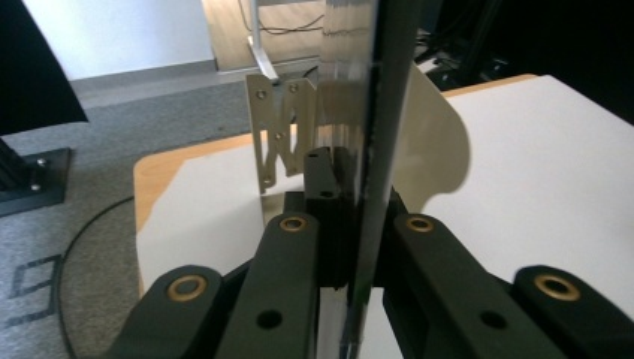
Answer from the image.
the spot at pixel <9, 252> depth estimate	105.6 centimetres
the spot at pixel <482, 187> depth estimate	44.3 centimetres
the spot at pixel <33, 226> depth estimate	112.0 centimetres
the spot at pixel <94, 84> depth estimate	159.7 centimetres
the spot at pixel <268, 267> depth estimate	6.4 centimetres
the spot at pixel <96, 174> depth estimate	128.5 centimetres
